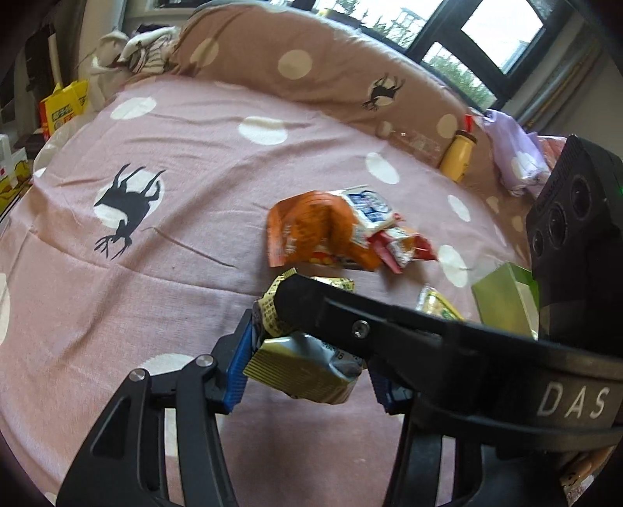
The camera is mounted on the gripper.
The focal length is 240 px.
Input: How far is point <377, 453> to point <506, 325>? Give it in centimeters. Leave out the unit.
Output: 23.1
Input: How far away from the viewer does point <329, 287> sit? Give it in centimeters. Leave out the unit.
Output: 7.8
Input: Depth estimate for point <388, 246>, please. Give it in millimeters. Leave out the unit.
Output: 243
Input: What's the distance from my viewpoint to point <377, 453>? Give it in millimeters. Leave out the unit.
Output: 133
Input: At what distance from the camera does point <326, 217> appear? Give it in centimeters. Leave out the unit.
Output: 17.3
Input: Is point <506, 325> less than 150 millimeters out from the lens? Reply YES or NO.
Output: NO
